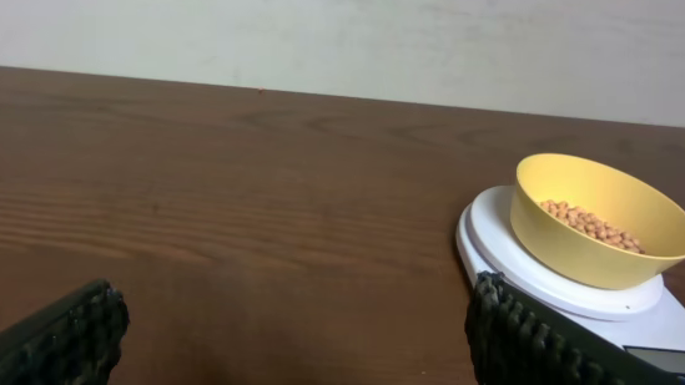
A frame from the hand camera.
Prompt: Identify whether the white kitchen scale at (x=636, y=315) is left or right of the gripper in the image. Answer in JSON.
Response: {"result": "right"}

